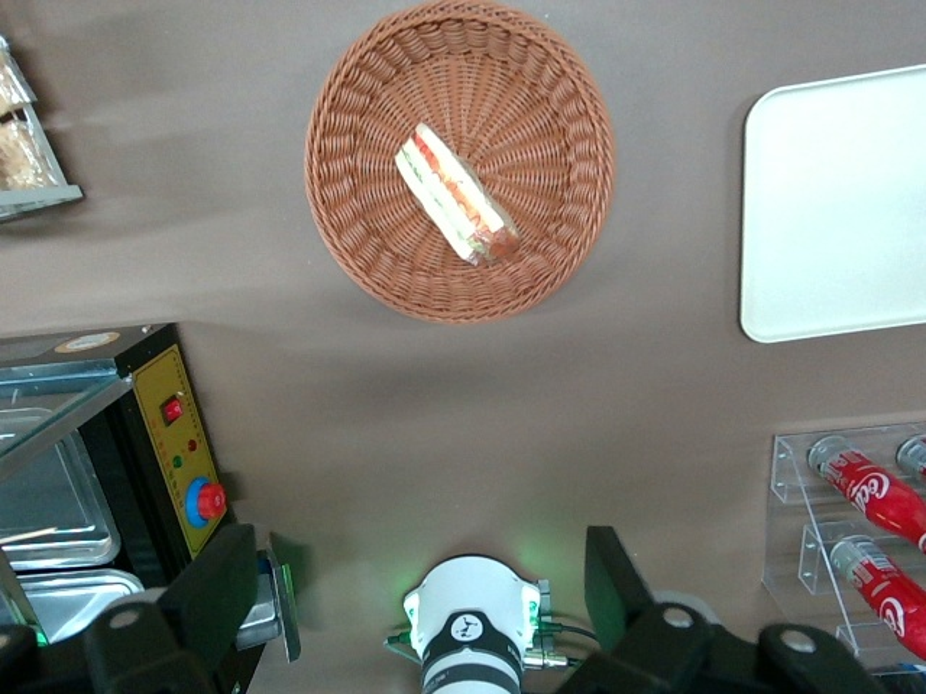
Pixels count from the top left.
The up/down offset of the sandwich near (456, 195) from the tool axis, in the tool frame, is 5 in up.
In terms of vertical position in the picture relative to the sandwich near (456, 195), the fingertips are further down.
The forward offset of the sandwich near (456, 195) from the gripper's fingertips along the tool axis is 14 in.
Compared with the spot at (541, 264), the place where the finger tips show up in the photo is lower.
